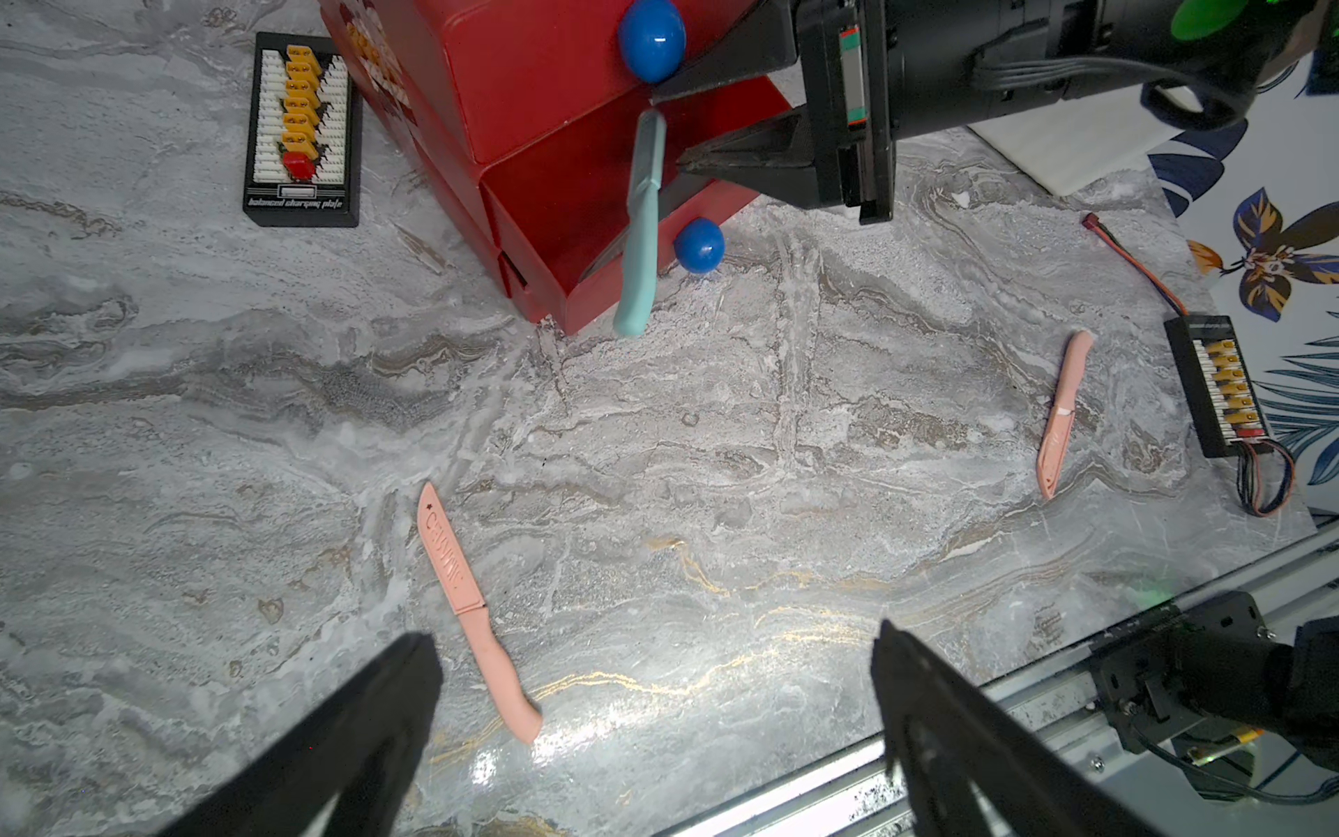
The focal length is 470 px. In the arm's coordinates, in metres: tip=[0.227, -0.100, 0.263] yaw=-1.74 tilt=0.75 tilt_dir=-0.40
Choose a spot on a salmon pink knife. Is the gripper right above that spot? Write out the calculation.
Salmon pink knife: pixel (475, 616)
Spot straight below the gripper: (585, 565)
Error right in the image ≈ -0.072 m
Error up in the image ≈ -0.029 m
Image right, in the arm's axes = (cos(yaw), sin(yaw)) = (cos(-1.74), sin(-1.74)) = (-0.168, -0.986)
Image up, in the arm's axes = (-sin(yaw), cos(yaw)) = (0.986, -0.168)
Move = error right × image right + error up × image up = -0.072 × (-0.168, -0.986) + (-0.029) × (0.986, -0.168) = (-0.016, 0.076) m
Target = tip + move = (0.227, -0.100) + (-0.016, 0.076) = (0.211, -0.024) m
Distance to move = √((-0.016)² + 0.076²) = 0.078 m
Lined up (within 0.02 m)? 0.078 ≥ 0.02, so no
